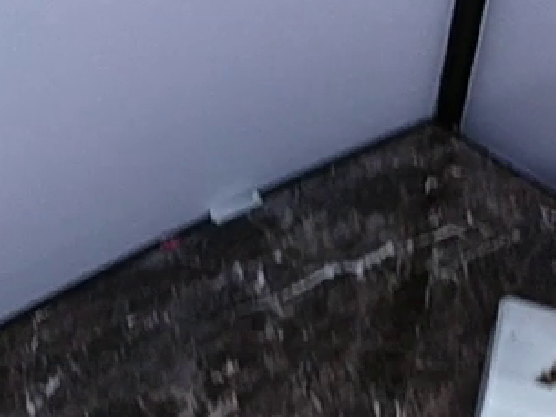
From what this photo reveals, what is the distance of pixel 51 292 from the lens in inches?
24.16

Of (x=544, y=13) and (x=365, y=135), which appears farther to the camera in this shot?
(x=365, y=135)

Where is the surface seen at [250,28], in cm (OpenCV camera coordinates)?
(-3.0, -18.3, 62.1)

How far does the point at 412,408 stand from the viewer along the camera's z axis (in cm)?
47.9

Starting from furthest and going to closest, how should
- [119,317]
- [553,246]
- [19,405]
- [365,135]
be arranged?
[365,135] → [553,246] → [119,317] → [19,405]

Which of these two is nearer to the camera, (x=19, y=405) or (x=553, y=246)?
(x=19, y=405)

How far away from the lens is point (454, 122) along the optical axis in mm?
891

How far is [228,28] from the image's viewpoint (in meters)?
0.604

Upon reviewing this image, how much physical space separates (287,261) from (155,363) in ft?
0.560

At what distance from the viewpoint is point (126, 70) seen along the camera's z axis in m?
0.558

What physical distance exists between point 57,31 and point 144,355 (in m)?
0.287

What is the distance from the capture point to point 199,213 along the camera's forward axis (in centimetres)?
70.2

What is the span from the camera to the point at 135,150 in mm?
606

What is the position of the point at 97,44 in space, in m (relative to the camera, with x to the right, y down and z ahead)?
(-0.159, -0.145, 0.524)

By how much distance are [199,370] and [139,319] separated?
85 millimetres

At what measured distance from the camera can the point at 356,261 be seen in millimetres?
619

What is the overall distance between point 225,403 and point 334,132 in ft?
1.327

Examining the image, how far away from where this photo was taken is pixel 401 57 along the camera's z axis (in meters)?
0.789

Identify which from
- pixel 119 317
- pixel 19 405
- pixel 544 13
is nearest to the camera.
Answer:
pixel 19 405

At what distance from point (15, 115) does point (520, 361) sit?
48.8 centimetres

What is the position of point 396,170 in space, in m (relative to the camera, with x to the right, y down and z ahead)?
(0.142, -0.047, 0.747)

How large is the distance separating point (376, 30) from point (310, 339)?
39.4 cm

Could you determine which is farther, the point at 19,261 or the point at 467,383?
the point at 19,261
